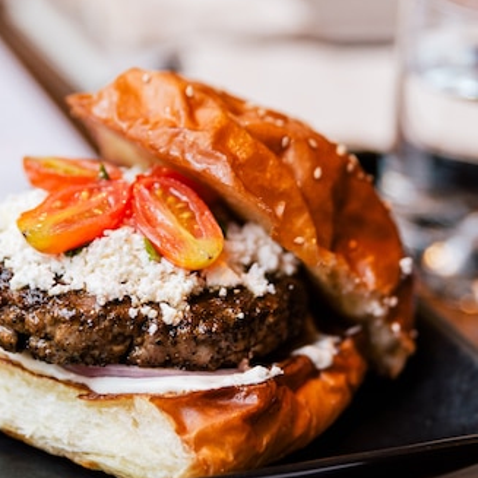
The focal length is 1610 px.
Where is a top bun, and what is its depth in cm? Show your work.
Pixel: (269, 192)
Endpoints: (120, 75), (412, 300)
Apparent size = √((412 - 120)² + (300 - 75)²) = 369 px
Physical size ≈ 10.5 cm
Depth = focal length × physical size / apparent size = 1610 × 10.5 / 369 = 45.8 cm
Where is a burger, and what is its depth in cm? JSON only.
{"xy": [170, 288], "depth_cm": 42.3}
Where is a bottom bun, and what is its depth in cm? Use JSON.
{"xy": [126, 415], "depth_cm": 42.2}
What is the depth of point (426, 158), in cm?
56.6
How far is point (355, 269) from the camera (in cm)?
46.0
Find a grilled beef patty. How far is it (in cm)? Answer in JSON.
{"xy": [126, 331], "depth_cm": 42.1}
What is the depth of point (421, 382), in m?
0.474
